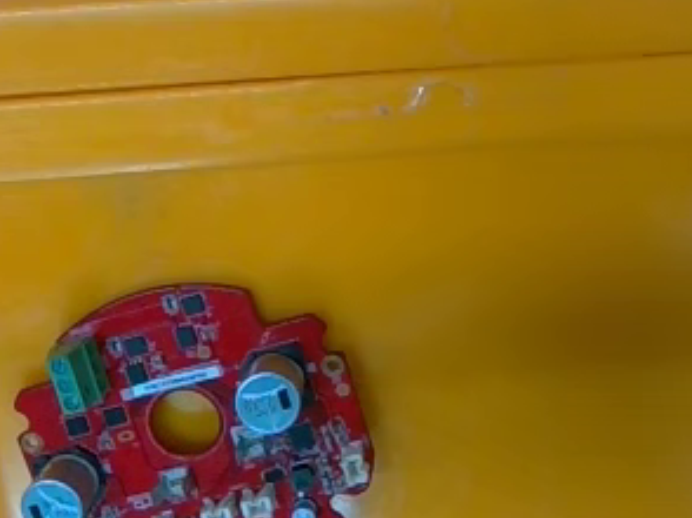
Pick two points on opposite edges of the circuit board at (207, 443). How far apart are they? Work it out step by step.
Actual size ~ 9.2 cm
Edges: (25, 456), (365, 433)
Size in pixels = sqrt((365 - 25)**2 + (456 - 433)**2) = 341 px
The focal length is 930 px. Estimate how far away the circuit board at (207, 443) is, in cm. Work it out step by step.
Distance = focal length * actual size / size in pixels = 930 * 9.2 / 341 = 25.1 cm
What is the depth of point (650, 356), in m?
0.248
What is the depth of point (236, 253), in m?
0.236
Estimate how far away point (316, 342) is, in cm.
24.0
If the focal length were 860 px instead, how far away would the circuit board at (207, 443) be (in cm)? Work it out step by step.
Distance = focal length * actual size / size in pixels = 860 * 9.2 / 341 = 23.2 cm
